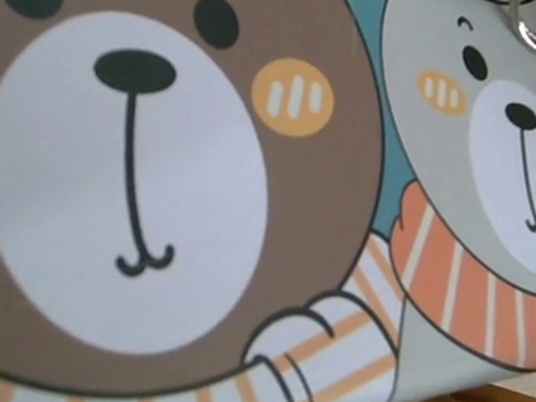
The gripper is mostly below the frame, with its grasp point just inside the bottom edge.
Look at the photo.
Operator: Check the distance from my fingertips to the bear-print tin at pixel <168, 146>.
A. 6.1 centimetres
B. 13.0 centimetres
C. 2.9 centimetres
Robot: A. 6.1 centimetres
